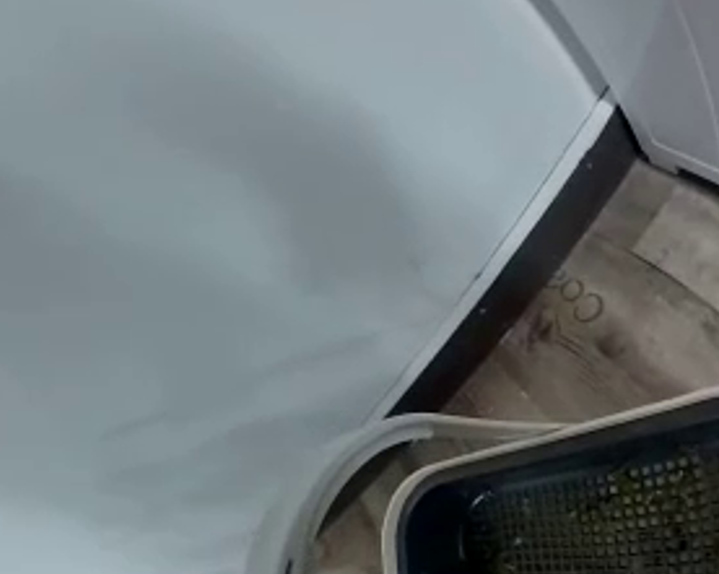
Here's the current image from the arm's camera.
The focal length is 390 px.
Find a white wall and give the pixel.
(79, 136)

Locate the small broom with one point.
Not found.

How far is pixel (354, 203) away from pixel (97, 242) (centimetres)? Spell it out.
Twenty centimetres.

